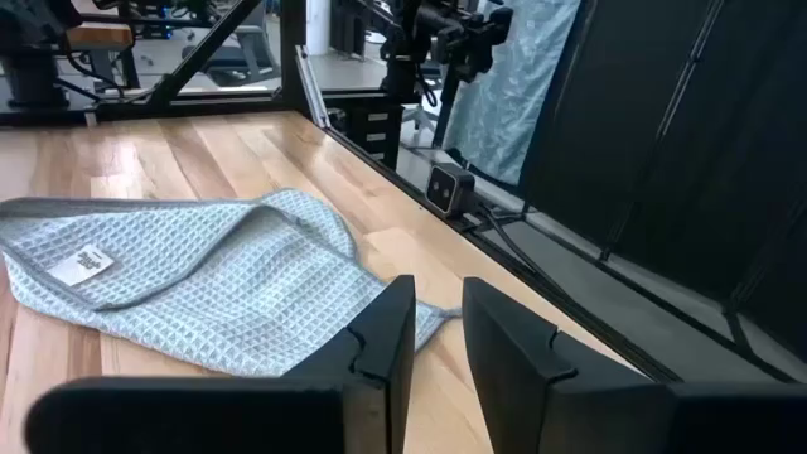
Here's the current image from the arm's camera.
Is the strip of image to the left of the white label located at (88, 262) wider than the strip to its right?
Answer: No
If the white label located at (88, 262) were slid sideways to the farther side edge of the photo, which edge would it reach, right or left?
Answer: Right
